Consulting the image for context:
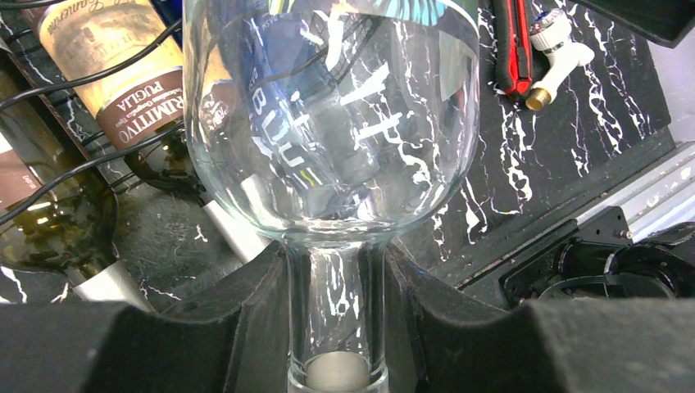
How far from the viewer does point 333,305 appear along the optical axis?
0.342ft

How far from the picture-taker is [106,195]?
8.95 inches

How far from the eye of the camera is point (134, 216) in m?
0.28

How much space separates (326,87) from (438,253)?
31.2 cm

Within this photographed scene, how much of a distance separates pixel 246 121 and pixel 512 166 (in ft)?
1.24

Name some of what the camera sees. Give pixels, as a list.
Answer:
- clear wine bottle [328,124]

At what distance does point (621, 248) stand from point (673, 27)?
0.22 meters

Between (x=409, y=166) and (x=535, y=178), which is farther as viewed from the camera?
(x=535, y=178)

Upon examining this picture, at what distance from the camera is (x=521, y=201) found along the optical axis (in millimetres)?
398

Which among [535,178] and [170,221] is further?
[535,178]

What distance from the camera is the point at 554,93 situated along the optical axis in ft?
1.26

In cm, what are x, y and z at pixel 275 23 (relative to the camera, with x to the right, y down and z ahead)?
(-1.5, -3.9, 7.8)

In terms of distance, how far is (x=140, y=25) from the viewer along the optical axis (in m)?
0.21

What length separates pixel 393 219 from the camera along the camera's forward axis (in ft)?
0.32

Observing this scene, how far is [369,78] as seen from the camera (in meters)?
0.08

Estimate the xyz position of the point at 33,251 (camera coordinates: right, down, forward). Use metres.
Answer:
(-0.177, 0.030, 0.201)

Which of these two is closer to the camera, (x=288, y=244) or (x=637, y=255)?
(x=288, y=244)

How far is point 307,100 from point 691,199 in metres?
0.64
